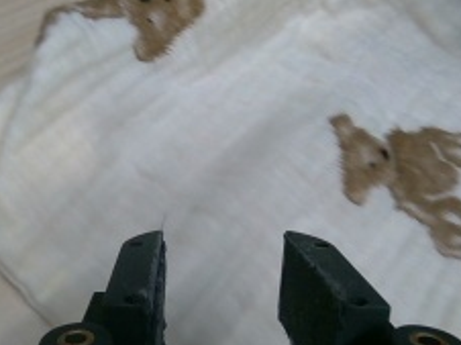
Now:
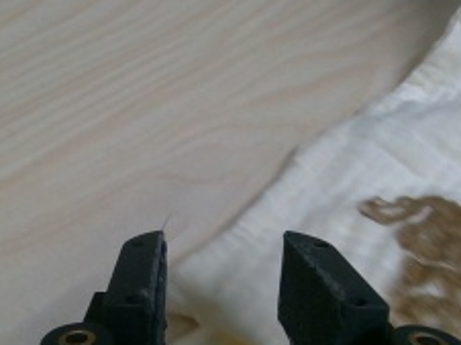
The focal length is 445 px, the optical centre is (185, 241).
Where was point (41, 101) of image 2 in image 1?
out of view
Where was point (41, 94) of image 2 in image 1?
out of view
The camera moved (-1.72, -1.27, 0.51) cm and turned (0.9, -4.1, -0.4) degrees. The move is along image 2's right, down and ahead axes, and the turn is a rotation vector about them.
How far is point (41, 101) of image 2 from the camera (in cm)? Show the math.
Match in image 1: out of view, so can't triangulate
Depth ≈ 18.8 cm
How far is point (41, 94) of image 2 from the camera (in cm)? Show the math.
Match in image 1: out of view, so can't triangulate
Depth ≈ 18.9 cm
